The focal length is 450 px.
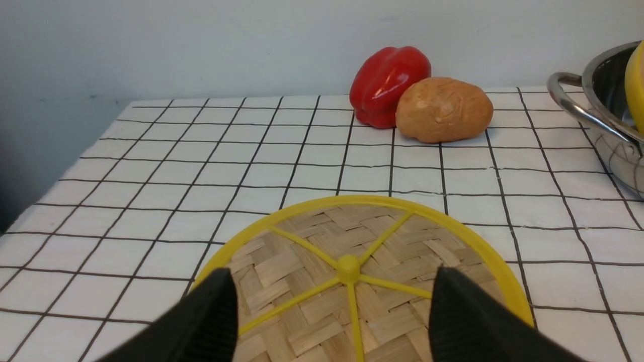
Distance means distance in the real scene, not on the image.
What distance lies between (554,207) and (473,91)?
13.1cm

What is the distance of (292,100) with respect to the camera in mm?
573

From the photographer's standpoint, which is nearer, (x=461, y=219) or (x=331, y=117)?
(x=461, y=219)

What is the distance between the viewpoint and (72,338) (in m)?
0.30

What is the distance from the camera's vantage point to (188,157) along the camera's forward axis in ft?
1.57

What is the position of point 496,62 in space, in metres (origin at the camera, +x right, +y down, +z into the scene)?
(0.200, -0.145, 0.530)

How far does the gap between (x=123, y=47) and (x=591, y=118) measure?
1.640 feet

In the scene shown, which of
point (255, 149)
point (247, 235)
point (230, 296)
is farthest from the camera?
point (255, 149)

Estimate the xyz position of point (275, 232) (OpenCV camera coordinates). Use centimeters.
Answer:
(-3.6, 3.4, 33.9)

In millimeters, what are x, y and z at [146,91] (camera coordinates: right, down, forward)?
(-228, -122, 583)

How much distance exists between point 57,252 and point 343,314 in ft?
0.83

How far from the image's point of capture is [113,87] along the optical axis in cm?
58.2

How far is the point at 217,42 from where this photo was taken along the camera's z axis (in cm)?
53.7

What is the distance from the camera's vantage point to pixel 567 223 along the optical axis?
0.36 m

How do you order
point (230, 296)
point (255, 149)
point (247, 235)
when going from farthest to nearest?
point (255, 149) > point (247, 235) > point (230, 296)

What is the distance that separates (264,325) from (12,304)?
200mm

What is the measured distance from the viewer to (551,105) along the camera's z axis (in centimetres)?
51.5

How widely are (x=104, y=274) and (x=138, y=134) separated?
0.727 feet

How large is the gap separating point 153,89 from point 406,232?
40.7 cm

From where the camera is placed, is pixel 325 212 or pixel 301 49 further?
pixel 301 49

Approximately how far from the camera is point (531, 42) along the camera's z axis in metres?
0.52

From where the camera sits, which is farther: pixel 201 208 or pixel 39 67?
pixel 39 67

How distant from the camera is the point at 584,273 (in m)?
0.32
